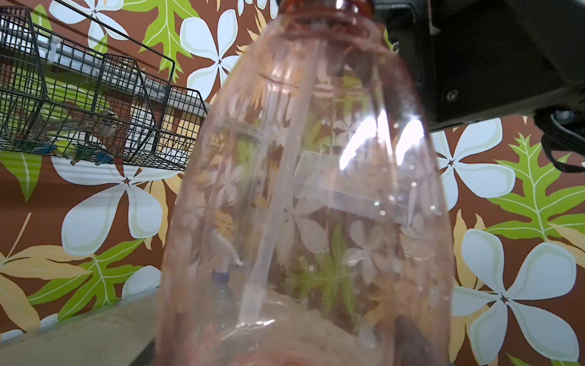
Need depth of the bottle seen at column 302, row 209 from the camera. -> It's about 65 mm away.
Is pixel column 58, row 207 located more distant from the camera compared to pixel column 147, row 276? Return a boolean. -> false
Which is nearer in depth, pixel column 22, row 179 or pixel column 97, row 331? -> It's pixel column 22, row 179.
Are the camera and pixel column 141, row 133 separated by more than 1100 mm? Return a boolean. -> false
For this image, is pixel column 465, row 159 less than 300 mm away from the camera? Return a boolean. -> false
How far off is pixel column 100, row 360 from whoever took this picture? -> I'd estimate 397 mm.
